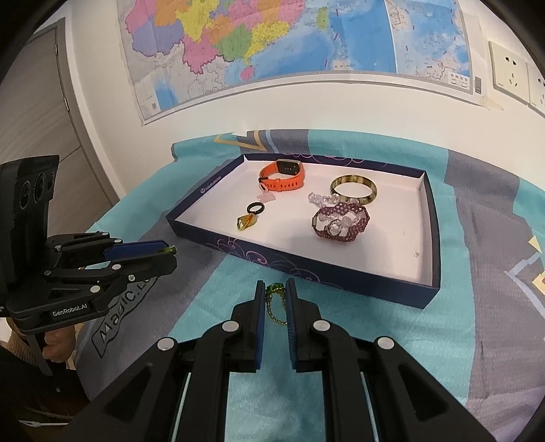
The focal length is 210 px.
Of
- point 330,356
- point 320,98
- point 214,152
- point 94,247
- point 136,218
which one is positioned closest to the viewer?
point 330,356

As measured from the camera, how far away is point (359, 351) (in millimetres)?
68

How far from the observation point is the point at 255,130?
0.414 meters

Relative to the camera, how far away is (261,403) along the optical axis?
4.27 inches

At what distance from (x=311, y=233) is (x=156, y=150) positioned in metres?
0.723

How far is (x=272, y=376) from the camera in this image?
12.3 centimetres

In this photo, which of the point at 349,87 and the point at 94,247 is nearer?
the point at 94,247

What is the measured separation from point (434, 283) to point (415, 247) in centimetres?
6.5

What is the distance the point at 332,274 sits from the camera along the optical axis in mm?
154

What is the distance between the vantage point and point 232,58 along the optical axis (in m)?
0.309

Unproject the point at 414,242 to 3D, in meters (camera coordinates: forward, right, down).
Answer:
(0.178, 0.144, 0.007)

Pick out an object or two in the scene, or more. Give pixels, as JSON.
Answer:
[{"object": "door", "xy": [41, 112]}]

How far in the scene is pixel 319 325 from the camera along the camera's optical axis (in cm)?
7.8

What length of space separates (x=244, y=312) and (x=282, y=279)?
9.4 centimetres

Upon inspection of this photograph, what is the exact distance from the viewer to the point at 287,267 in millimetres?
177

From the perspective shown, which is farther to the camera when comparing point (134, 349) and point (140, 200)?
point (140, 200)

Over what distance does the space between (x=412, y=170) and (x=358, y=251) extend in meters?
0.151

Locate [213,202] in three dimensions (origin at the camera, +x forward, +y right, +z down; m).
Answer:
(0.297, -0.088, -0.049)
